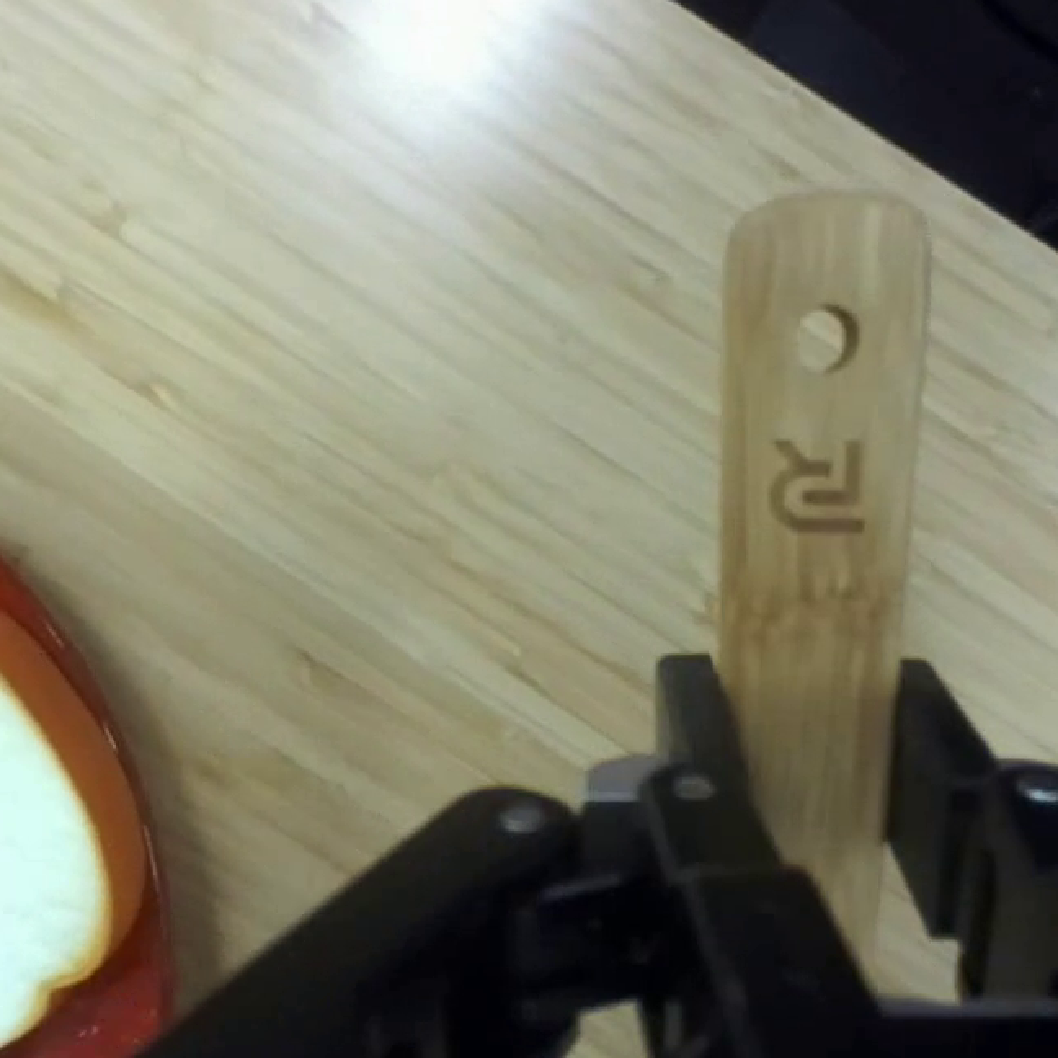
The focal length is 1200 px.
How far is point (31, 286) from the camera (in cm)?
28.1
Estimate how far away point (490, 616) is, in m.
0.283
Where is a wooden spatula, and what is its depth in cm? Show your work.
Pixel: (826, 250)
Opposite edges: (721, 572), (905, 577)
Apparent size = √((905 − 721)² + (577 − 572)²) = 184 px
Real size ≈ 2.3 cm
Distance from the camera = focal length × real size ÷ apparent size = 1200 × 2.3 ÷ 184 = 15.0 cm
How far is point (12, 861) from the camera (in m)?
0.249
